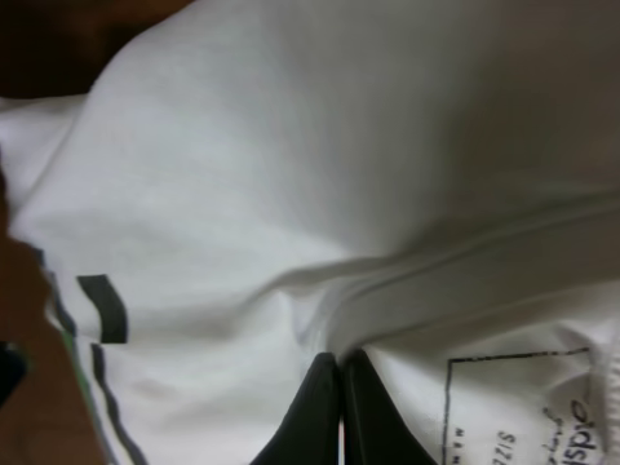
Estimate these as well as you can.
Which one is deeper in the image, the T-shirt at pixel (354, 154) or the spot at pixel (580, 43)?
T-shirt at pixel (354, 154)
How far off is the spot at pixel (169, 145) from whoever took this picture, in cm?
15
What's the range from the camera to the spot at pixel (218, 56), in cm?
13
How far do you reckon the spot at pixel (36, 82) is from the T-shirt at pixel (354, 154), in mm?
163
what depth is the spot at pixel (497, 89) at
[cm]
10
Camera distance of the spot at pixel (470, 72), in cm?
10
